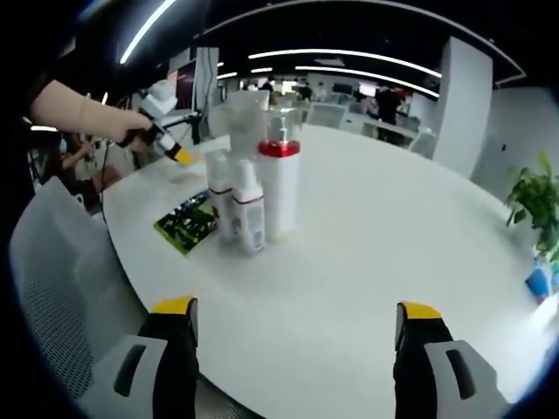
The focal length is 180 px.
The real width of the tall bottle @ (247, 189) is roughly 3.1 cm.
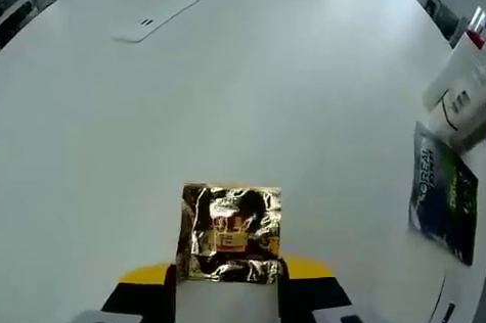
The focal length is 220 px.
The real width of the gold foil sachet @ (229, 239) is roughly 5.8 cm.
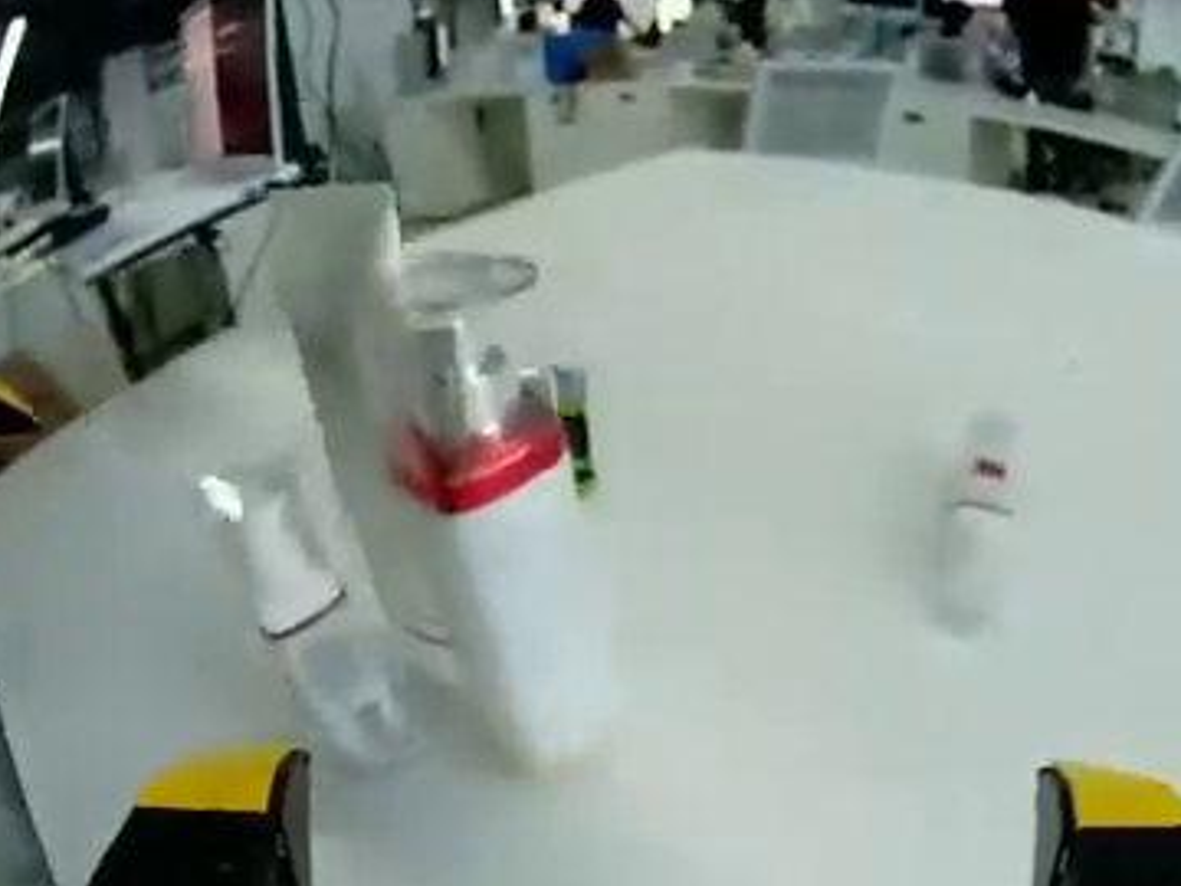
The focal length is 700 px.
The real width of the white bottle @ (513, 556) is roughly 4.3 cm.
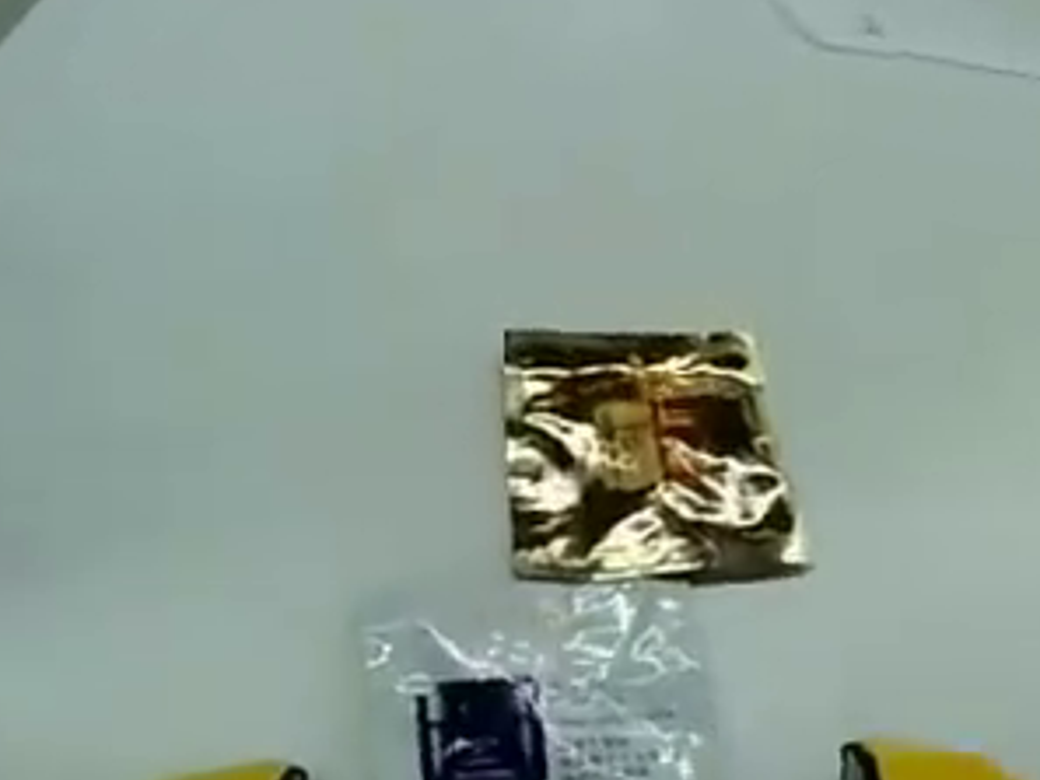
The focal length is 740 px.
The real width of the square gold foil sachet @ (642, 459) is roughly 6.1 cm.
